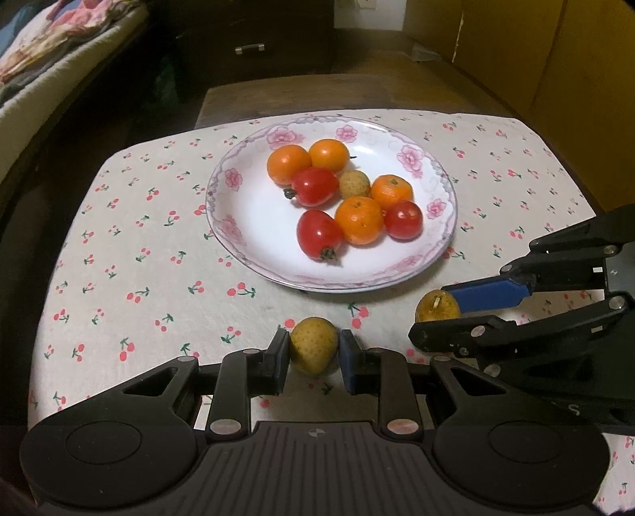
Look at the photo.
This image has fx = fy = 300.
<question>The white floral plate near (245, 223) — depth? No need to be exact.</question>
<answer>217 mm</answer>
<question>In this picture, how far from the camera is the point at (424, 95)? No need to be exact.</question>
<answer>914 mm</answer>
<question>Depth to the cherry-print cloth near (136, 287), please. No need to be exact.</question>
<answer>198 mm</answer>
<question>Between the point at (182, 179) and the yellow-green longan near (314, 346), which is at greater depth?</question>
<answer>The point at (182, 179)</answer>
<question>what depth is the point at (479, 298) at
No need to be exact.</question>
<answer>153 mm</answer>
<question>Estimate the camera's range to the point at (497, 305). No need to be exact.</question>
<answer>145 mm</answer>
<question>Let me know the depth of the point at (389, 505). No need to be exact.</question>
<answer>35 mm</answer>
